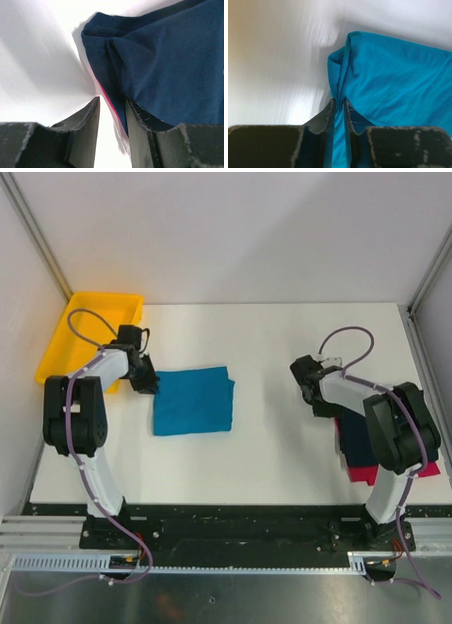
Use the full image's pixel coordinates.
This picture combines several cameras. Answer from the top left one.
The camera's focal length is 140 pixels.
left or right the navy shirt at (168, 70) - Right
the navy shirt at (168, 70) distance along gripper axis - 0.03 metres
